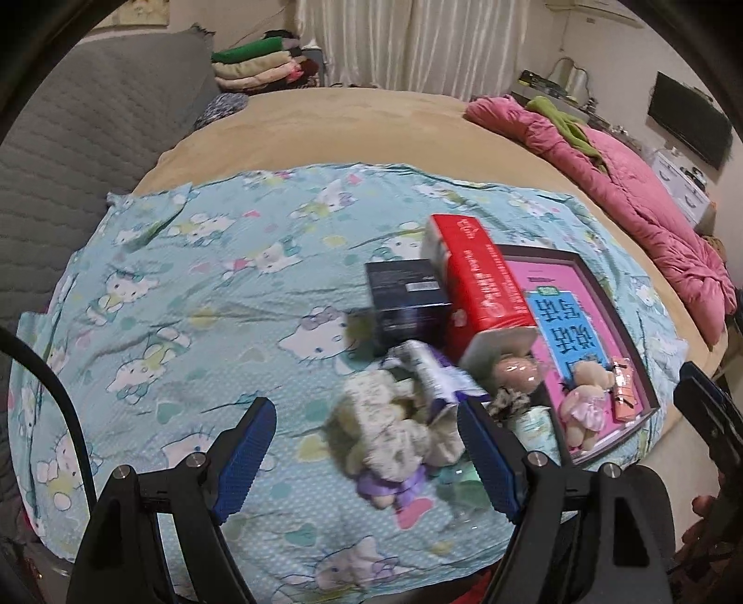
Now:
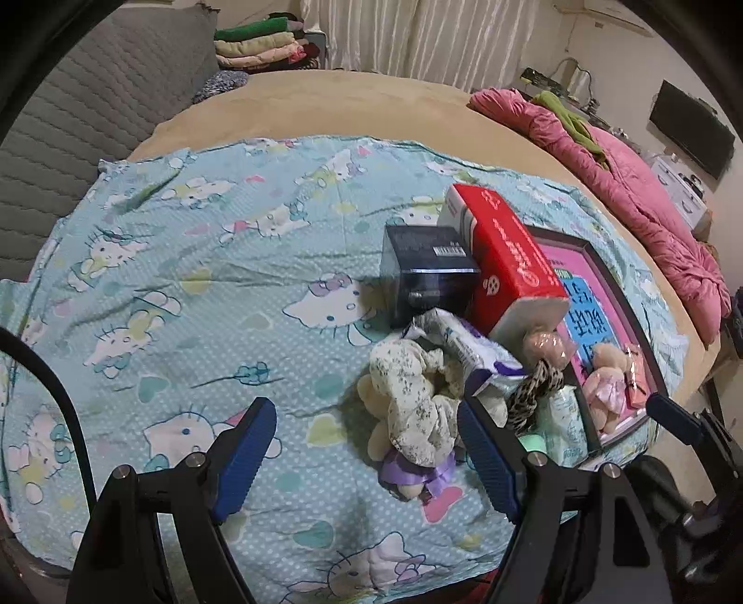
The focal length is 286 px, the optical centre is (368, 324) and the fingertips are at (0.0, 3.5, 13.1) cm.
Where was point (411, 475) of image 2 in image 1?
[383, 487]
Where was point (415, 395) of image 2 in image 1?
[380, 421]
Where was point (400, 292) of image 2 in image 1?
[379, 326]
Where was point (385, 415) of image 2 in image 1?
[359, 436]
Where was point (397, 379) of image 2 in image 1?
[364, 408]
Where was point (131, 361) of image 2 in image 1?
[149, 389]
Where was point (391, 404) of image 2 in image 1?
[360, 429]
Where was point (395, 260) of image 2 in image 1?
[371, 298]
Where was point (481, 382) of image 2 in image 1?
[440, 410]
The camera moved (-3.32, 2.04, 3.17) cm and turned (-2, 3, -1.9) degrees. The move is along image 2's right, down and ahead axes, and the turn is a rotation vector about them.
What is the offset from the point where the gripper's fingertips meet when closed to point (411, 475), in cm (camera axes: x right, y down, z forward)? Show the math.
In image 1: (383, 487)
Lens distortion: too large to triangulate
Depth by eye ≈ 17.5 cm
Right of the camera ≈ 2.9 cm
Down from the camera ≈ 10.3 cm
From the fingertips = (right, down, depth) - fingertips = (2.9, 10.3, 17.5) - (0.0, 3.5, 13.1) = (2.9, 6.8, 4.4) cm
Between the fingers? no
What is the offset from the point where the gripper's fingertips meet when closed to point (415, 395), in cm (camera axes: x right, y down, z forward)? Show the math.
In image 1: (380, 421)
Lens distortion: small
Without the rotation = (380, 421) rotated by (2, -3, 1.9) degrees = (362, 410)
Shift in x = 362 - 415 = -53 px
Pixels from centre = 362 - 368 = -6 px
Depth = (focal length × move right - pixels from centre × move ahead) / shift = (286 × (-3.32) - (-6) × 3.17) / (-53) = (-949.52 - (-19.02)) / (-53) = -930.5 / (-53) = 17.6 cm
Right of the camera = (x - centre x) × depth / focal length = (415 - 368) × 17.6 / 286 = 2.9 cm
Down from the camera = (y - centre y) × depth / focal length = (395 - 324) × 17.6 / 286 = 4.4 cm
From the fingertips = (right, down, depth) - fingertips = (2.9, 4.4, 17.6) - (0.0, 3.5, 13.1) = (2.9, 0.9, 4.5) cm
Between the fingers? no
